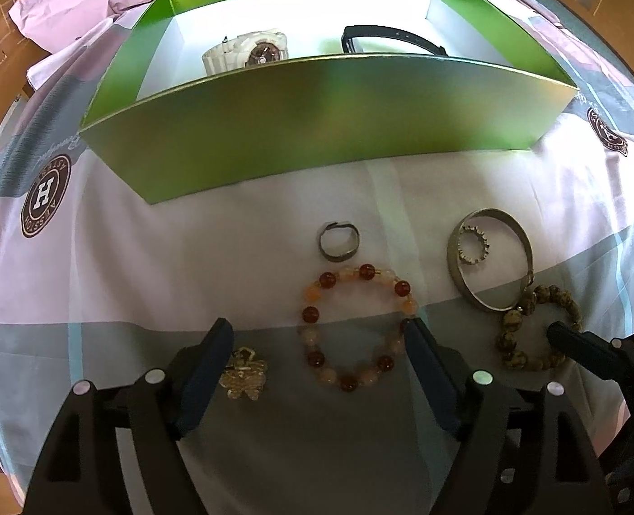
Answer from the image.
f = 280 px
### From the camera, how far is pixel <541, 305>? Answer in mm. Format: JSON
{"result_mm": 124}

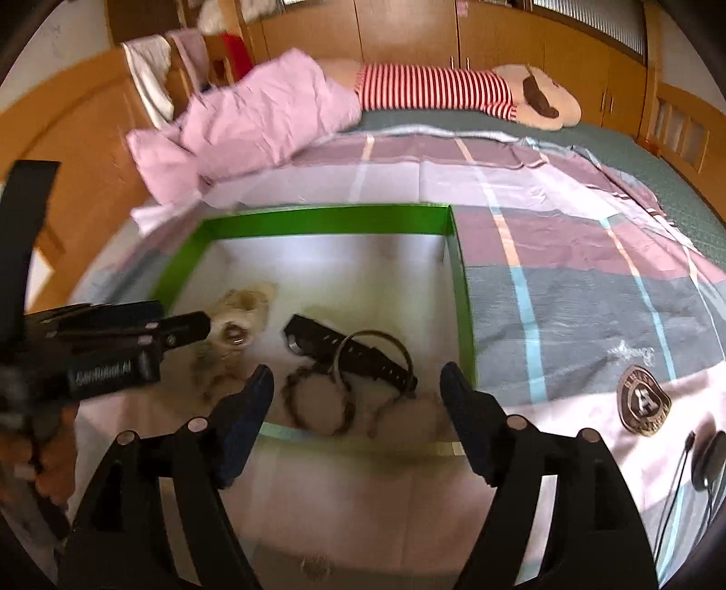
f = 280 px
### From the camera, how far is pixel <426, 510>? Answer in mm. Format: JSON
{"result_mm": 146}

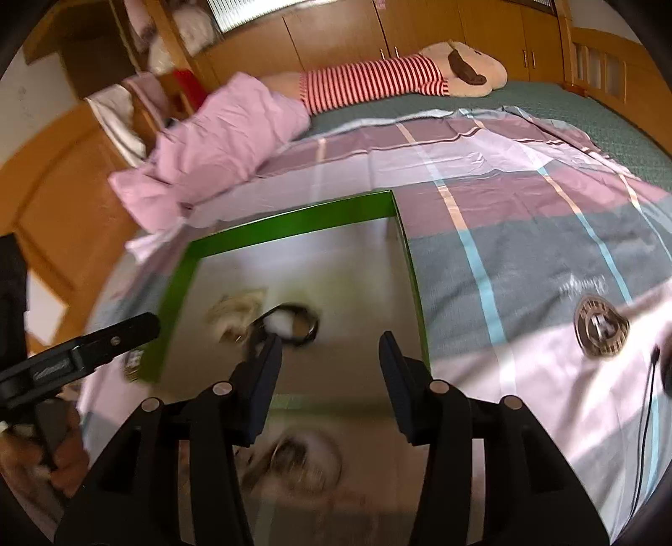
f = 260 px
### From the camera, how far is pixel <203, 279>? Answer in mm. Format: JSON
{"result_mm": 338}

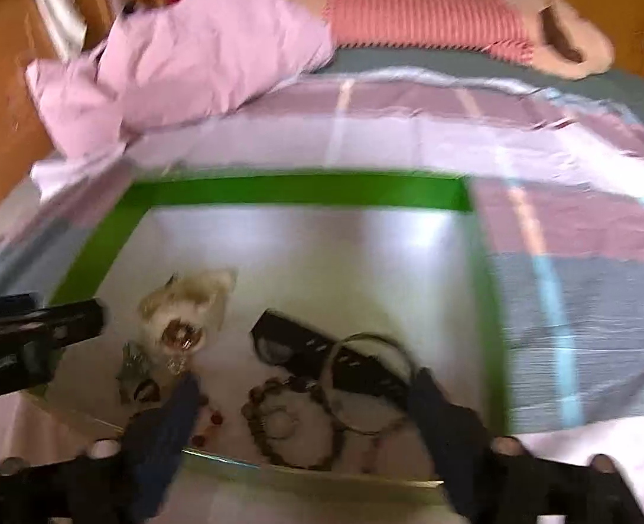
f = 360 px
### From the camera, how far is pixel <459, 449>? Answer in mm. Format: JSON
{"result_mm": 73}

